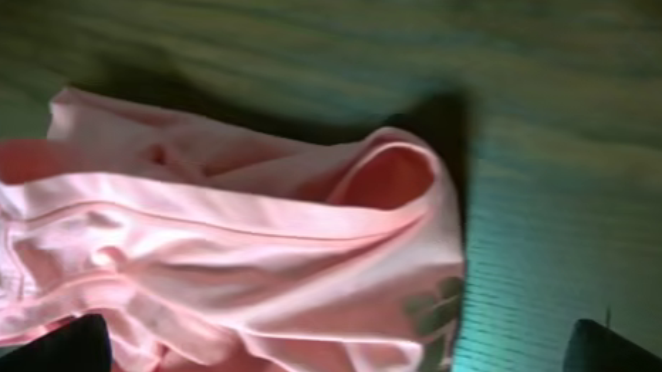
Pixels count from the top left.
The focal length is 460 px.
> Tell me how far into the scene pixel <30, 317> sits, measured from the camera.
22 cm
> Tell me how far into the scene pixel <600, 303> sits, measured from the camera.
20 cm
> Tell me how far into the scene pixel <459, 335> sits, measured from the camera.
22 cm
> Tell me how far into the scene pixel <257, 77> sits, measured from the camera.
23 cm
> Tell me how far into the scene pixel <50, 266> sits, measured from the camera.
21 cm
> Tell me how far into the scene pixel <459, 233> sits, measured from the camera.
20 cm
